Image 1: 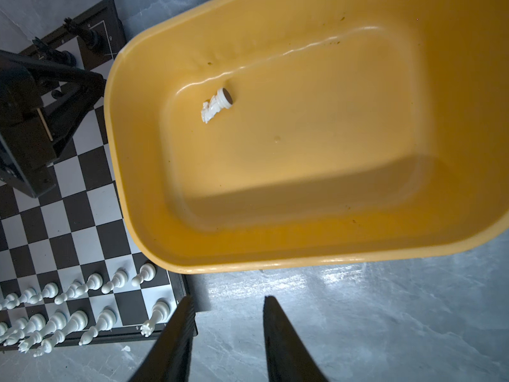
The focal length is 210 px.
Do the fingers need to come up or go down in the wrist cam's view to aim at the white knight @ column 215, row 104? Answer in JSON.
{"result": "up"}
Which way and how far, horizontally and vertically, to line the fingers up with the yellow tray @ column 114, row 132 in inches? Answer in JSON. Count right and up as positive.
{"right_in": -3.3, "up_in": 1.9}
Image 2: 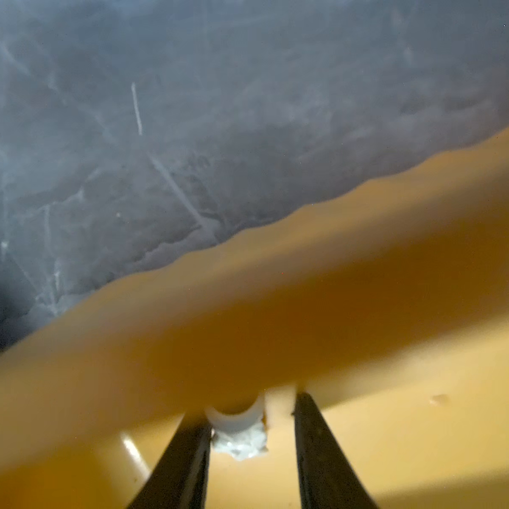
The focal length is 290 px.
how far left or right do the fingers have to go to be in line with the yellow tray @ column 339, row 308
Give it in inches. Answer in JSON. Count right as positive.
{"right_in": 1.0}
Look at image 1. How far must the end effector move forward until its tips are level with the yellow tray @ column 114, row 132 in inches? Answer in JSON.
{"result_in": 4.0}
